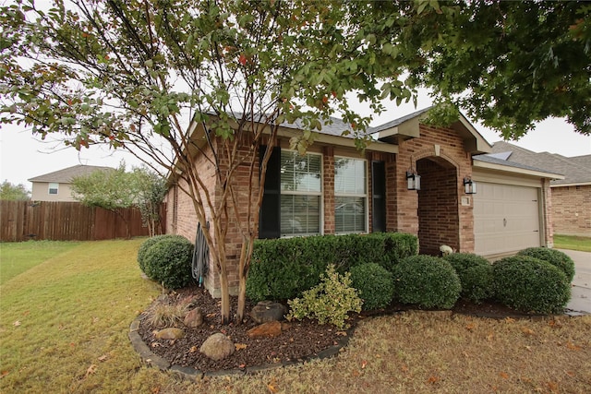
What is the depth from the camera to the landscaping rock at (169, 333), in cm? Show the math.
Opposite edges: (155, 333), (184, 333)
Actual size parallel to the image plane ≈ 36.1 cm
Size in the image = 184 - 155 = 29 px
Focal length ≈ 270 px
Distance = focal length × actual size / size in the image = 270 × 36.1 / 29 = 336.1 cm
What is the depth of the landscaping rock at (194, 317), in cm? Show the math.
Opposite edges: (194, 308), (194, 328)
Actual size parallel to the image plane ≈ 27.1 cm
Size in the image = 328 - 308 = 20 px
Distance = focal length × actual size / size in the image = 270 × 27.1 / 20 = 365.9 cm
